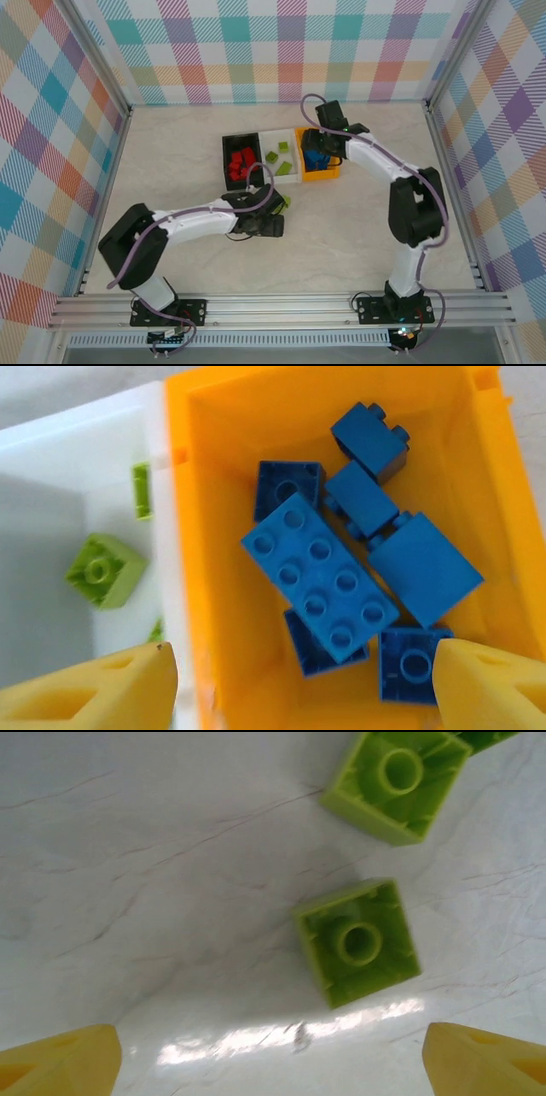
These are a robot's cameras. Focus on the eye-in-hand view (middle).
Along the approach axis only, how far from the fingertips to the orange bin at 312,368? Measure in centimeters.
9.7 cm

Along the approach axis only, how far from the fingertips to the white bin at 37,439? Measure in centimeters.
10.5 cm

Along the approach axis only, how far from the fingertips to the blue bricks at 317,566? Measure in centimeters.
6.8 cm

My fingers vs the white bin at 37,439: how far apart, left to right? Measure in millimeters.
118 mm to the left

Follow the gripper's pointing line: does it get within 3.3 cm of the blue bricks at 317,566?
Yes

